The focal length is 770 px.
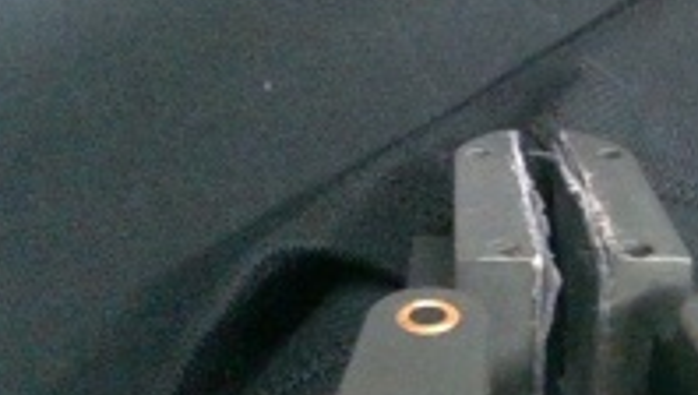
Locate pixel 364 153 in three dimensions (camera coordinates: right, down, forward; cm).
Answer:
(0.3, -0.6, 11.0)

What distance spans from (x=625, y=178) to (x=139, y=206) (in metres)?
0.059

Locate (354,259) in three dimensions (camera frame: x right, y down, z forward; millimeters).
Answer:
(1, 7, 92)

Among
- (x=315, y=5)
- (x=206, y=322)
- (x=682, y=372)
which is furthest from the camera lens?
(x=315, y=5)

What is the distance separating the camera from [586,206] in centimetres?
7.9

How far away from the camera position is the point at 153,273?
96 millimetres

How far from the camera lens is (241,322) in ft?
0.302

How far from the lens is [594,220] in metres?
0.076

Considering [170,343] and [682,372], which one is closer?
[682,372]

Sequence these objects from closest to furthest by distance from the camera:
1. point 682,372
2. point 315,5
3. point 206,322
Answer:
point 682,372, point 206,322, point 315,5

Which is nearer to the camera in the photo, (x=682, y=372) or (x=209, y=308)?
(x=682, y=372)

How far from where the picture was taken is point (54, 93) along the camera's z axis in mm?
101

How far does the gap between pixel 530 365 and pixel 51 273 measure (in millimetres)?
57

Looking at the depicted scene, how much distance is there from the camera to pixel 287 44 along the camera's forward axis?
0.130 metres

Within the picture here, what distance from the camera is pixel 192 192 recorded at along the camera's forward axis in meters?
0.101

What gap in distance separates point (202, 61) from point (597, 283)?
77 millimetres

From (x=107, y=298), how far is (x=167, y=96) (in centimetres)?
3.2

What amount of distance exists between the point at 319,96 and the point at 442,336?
65 mm

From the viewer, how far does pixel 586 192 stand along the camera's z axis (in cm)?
8.2

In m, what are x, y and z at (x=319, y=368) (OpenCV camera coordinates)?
(-0.003, 0.019, 0.090)

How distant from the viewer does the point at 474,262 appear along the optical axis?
0.074 metres

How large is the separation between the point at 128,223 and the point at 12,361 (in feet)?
0.063

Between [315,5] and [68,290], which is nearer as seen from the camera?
[68,290]
